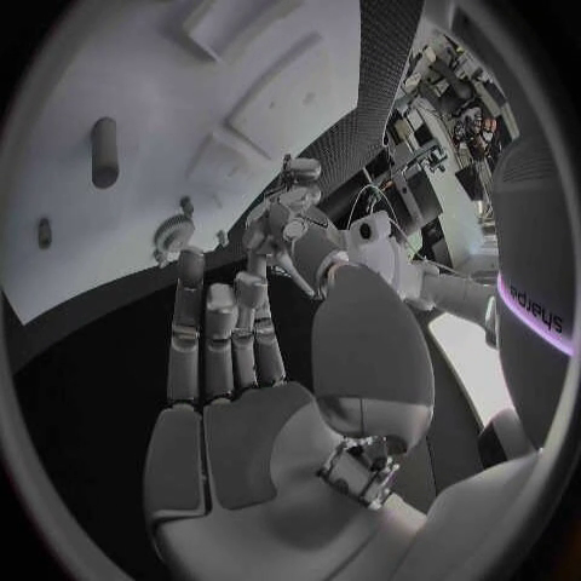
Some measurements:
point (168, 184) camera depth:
13.4 centimetres
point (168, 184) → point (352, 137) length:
37.4 centimetres
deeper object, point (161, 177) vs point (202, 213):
point (202, 213)
